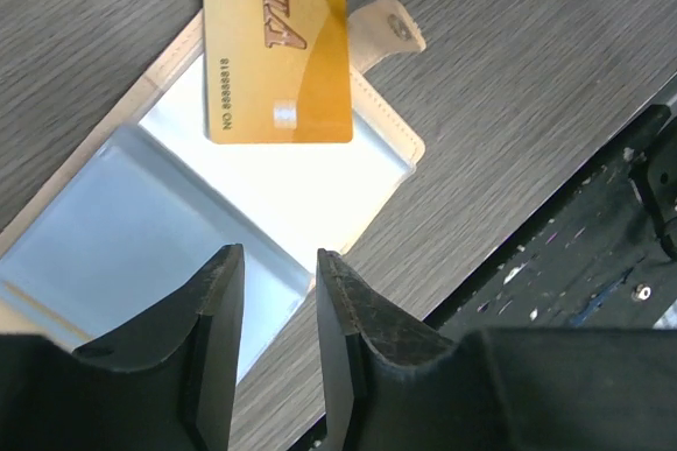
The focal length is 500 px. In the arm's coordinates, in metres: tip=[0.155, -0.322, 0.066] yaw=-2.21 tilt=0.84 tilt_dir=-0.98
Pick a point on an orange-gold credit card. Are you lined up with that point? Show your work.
Orange-gold credit card: at (277, 93)
Spot straight below the gripper: (238, 237)
Offset right in the picture ~ 0.013 m
Offset up in the picture ~ 0.052 m
Picture right, in the arm's axes = (cos(yaw), sin(yaw)) = (cos(-2.21), sin(-2.21)) = (-0.597, -0.803)
Picture up, in the arm's axes = (-sin(yaw), cos(yaw)) = (0.803, -0.597)
Move = offset right * picture right + offset up * picture up = 0.013 * (-0.597, -0.803) + 0.052 * (0.803, -0.597) = (0.034, -0.041) m
Target = tip + move = (0.155, -0.322) + (0.034, -0.041) = (0.189, -0.363) m
Length of the move = sqrt(0.034**2 + (-0.041)**2) = 0.053 m
Lined up (within 0.02 m)? 0.053 >= 0.02, so no
